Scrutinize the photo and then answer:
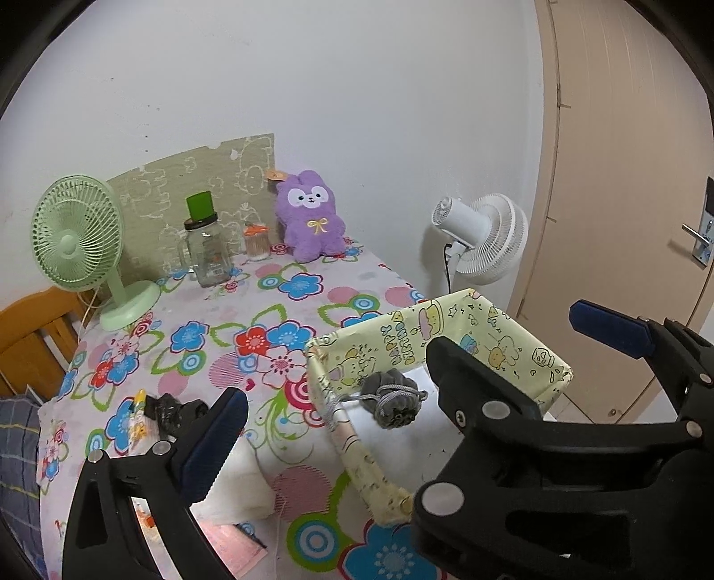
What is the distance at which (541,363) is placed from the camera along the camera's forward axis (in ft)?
0.701

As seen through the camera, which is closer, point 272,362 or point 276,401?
point 276,401

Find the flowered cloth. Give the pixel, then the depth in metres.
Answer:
[223, 321], 0.410 metres

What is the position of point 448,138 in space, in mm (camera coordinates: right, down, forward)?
(274, -536, 699)

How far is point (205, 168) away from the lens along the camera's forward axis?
0.486m

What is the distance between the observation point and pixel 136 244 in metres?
0.484

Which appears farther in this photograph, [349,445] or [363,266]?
[363,266]

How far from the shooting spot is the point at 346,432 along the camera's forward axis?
16.1 centimetres

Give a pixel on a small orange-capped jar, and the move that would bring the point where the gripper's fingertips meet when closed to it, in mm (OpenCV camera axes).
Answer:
(257,243), offset (-225, -184, 432)

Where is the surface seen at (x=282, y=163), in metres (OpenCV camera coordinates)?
(-0.182, -0.351, 0.563)

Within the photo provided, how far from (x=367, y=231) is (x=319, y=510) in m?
0.704

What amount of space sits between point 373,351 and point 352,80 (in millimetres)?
655

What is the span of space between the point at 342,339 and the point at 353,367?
0.124 feet

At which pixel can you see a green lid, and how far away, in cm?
(200, 206), 42.2 cm

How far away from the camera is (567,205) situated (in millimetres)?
802

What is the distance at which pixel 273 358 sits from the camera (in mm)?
345

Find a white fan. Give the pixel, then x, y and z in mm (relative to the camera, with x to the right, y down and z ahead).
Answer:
[484,239], at (351, -203, 697)

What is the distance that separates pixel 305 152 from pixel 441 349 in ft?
2.097

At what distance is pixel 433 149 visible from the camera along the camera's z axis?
2.310 feet

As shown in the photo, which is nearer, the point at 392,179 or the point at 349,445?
the point at 349,445

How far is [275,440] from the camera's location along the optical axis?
252 millimetres

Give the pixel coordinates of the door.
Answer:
(625, 179)

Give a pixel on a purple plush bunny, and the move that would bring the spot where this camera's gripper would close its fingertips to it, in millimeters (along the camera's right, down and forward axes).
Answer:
[310,217], offset (-102, -232, 414)
